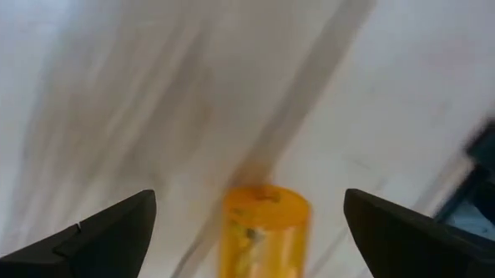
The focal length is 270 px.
> How much further along its pointing direction must the tool tip go to reach the level of the orange bottle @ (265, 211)? A rough figure will do.
1 cm along the approach axis.
> Figure out if the end effector must move up or down in its own image frame to point at the orange bottle.
Down, in the camera frame.
